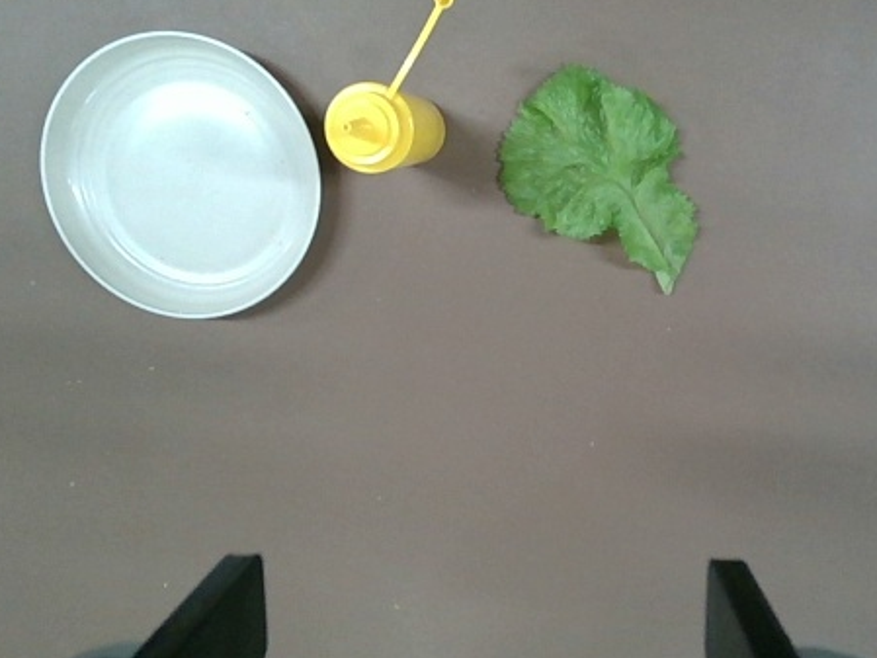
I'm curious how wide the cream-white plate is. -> 19.4 centimeters
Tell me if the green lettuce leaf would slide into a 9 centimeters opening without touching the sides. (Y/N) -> N
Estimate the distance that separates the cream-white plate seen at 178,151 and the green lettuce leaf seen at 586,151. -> 29.1 centimeters
